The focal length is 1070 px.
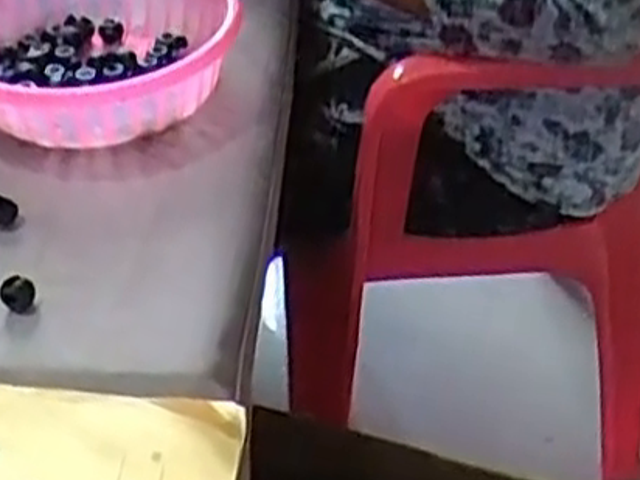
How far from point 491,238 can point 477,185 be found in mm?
56

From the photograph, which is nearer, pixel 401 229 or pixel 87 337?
pixel 87 337

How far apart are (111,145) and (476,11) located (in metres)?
0.254

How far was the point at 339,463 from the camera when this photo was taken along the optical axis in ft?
2.876

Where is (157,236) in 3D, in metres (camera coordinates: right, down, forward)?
(-0.080, -0.002, 0.523)

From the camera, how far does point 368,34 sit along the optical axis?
0.823 metres

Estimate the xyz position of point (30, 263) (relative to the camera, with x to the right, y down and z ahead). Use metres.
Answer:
(-0.138, 0.011, 0.504)

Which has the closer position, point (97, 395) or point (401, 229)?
point (97, 395)

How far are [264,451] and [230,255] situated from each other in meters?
0.373

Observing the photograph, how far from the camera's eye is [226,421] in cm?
43.4

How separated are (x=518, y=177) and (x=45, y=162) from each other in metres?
0.369

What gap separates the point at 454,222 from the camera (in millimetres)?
828

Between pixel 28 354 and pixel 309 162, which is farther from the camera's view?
pixel 309 162

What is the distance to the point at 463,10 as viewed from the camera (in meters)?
0.686

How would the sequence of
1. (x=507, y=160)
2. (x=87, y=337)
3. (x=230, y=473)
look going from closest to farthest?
1. (x=230, y=473)
2. (x=87, y=337)
3. (x=507, y=160)

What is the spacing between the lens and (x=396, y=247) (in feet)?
2.762

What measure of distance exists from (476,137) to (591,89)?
0.286 feet

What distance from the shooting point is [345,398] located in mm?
964

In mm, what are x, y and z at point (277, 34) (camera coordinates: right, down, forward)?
(-28, -135, 706)

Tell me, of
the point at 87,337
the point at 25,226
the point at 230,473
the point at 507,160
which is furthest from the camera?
the point at 507,160

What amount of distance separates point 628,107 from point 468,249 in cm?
16.4

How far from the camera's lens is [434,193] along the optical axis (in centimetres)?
81.8

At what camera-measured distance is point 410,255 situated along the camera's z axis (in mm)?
852
